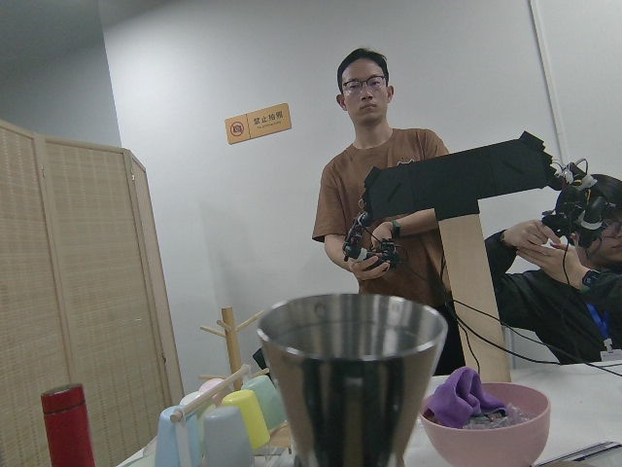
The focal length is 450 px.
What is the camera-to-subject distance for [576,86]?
2224mm

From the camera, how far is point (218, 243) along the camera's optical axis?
272.5 centimetres

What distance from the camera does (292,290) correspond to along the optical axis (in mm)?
2626

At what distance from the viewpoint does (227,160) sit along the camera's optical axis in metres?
2.716

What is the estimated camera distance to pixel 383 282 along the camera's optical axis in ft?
5.109

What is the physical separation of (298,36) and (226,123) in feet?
2.150

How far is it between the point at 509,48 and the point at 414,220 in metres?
1.418

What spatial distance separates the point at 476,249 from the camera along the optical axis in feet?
3.500

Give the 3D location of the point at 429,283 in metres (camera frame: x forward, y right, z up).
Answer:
(1.536, 0.399, -0.161)

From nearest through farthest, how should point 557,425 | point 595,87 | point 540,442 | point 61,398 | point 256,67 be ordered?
1. point 540,442
2. point 61,398
3. point 557,425
4. point 595,87
5. point 256,67

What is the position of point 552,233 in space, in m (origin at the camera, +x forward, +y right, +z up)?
(1.157, 0.617, 0.006)

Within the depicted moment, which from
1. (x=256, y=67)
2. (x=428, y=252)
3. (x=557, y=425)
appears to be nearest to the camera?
(x=557, y=425)

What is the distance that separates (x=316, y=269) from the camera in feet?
8.496

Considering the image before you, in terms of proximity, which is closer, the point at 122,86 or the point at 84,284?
the point at 84,284

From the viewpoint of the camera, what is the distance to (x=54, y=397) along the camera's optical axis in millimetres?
722

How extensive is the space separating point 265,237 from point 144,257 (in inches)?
34.12

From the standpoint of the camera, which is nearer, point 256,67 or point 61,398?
point 61,398

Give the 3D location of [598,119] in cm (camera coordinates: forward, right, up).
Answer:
(219.9, 140.0, 57.1)

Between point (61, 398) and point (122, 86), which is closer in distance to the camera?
point (61, 398)

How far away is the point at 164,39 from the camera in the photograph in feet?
9.370

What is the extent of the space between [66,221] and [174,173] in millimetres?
1216

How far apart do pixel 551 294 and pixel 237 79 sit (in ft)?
6.976

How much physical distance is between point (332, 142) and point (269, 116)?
41.7 centimetres
